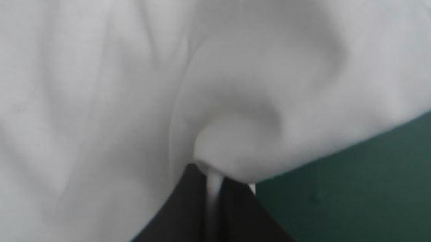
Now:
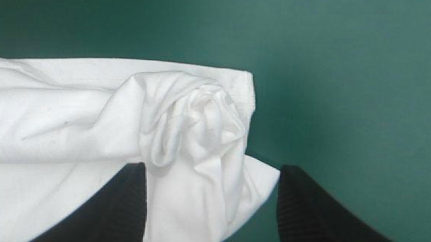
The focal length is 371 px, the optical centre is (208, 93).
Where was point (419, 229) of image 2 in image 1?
out of view
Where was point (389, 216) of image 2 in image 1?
out of view
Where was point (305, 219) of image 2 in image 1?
on the gripper
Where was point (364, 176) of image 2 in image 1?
out of view
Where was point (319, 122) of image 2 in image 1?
out of view
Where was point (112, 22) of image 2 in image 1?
out of view
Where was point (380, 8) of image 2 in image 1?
out of view
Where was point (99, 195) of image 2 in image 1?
on the gripper
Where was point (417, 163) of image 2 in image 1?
out of view
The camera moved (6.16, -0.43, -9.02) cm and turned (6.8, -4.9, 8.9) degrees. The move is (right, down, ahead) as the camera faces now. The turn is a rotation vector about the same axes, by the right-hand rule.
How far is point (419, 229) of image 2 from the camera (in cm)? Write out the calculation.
Match in image 1: out of view, so can't triangulate
Depth by eye: about 22.6 cm
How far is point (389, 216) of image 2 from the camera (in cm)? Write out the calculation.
Match in image 1: out of view, so can't triangulate
Depth by eye: about 22.9 cm
